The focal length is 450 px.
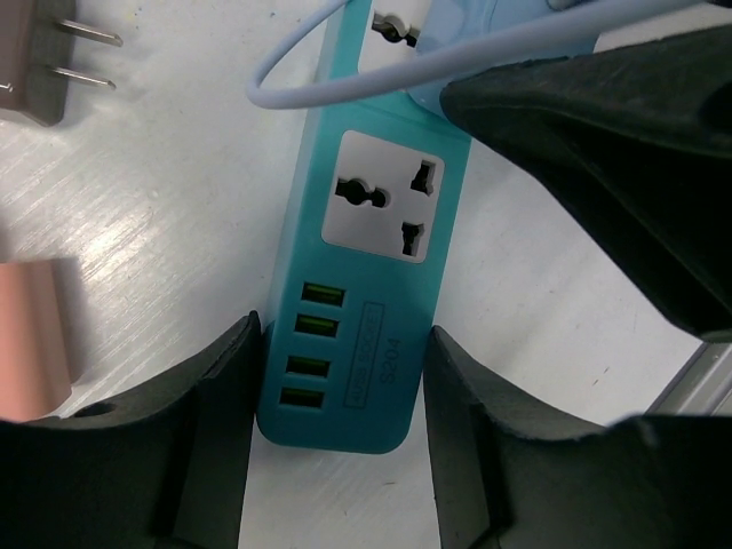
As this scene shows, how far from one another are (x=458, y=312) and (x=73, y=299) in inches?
5.27

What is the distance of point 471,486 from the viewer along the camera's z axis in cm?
8.2

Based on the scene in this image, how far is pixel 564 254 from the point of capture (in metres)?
0.19

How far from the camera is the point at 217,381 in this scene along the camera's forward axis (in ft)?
0.31

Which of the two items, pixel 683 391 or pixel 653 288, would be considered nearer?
pixel 653 288

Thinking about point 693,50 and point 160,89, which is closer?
point 693,50

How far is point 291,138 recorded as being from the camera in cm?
15.4

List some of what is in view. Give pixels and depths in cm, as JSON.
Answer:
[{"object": "teal power strip", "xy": [373, 280], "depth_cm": 13.5}]

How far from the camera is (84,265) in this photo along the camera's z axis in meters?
0.14

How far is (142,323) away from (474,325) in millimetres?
122

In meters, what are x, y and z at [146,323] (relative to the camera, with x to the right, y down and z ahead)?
(-0.071, 0.015, 0.145)

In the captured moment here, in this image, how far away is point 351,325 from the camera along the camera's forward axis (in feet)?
0.44

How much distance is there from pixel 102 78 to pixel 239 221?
58 millimetres

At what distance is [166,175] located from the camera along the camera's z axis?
14.3 cm

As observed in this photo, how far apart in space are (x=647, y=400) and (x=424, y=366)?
14.0 cm

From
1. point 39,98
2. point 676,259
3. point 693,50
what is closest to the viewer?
point 693,50

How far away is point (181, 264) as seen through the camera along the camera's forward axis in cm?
14.7

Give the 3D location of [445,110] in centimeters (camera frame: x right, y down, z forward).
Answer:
(2.1, -4.3, 11.6)
